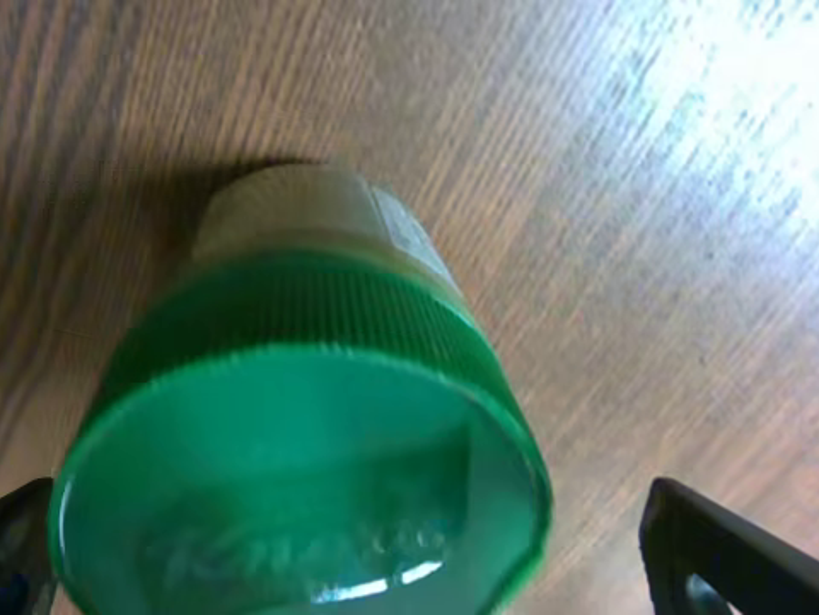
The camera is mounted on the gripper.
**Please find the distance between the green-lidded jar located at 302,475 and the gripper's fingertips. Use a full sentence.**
The gap from the gripper tips to the green-lidded jar located at 302,475 is around 0.034 m.

